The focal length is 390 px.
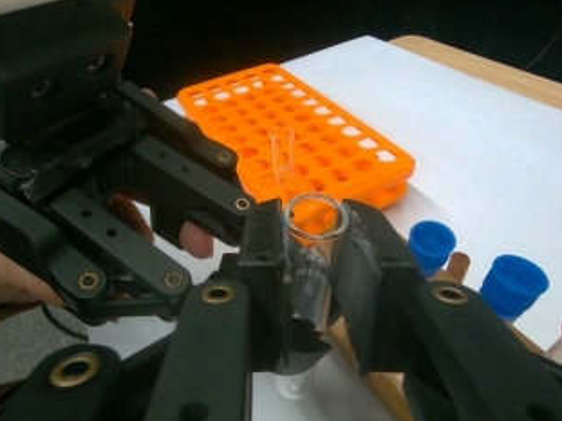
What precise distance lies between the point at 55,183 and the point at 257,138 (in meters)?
0.242

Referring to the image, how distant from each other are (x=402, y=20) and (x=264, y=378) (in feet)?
5.323

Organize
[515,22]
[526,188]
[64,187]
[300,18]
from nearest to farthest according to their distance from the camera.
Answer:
[64,187], [526,188], [300,18], [515,22]

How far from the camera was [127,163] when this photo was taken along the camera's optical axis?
0.440 feet

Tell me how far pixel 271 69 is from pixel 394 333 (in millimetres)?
421

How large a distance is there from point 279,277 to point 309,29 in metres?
1.356

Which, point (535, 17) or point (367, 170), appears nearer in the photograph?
point (367, 170)

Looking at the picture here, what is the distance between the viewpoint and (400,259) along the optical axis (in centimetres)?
7.3

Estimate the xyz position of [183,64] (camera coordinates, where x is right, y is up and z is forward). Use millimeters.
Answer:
(-258, 387, 1032)

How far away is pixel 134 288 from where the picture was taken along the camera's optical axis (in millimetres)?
110

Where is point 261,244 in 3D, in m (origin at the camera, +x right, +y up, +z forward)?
(-0.004, -0.007, 0.080)

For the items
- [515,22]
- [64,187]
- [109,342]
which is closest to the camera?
[64,187]

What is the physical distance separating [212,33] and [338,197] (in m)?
0.924

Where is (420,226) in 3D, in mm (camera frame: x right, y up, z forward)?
(52, -6, 149)

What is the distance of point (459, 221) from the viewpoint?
316 mm

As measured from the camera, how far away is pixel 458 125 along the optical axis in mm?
418

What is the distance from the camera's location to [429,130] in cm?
41.5

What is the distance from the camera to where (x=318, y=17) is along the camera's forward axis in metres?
1.291

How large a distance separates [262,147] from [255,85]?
0.430 feet

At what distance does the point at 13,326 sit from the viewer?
3.496ft

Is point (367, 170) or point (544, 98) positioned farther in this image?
point (544, 98)

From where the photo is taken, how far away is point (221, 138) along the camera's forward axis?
35.1 centimetres

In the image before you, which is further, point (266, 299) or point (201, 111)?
point (201, 111)
